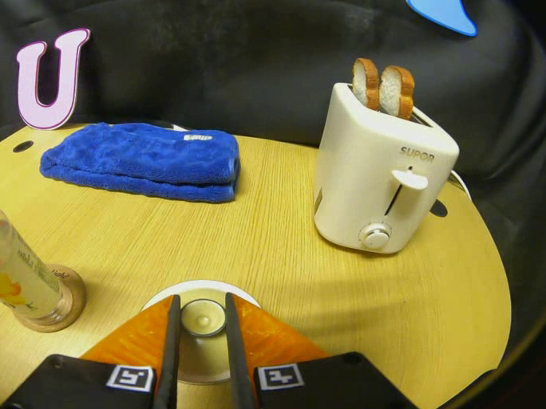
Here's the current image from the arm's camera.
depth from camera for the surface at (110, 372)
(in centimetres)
Its depth is about 5.5 cm.
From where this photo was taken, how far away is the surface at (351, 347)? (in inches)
It's about 7.7 in away.
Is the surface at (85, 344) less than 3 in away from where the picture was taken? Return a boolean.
false
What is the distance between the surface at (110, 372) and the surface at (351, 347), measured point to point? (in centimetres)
Best guess: 20.8 cm.
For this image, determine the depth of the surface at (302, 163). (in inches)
The depth is 17.7 in.
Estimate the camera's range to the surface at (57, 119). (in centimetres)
I'd say 39.7 cm.
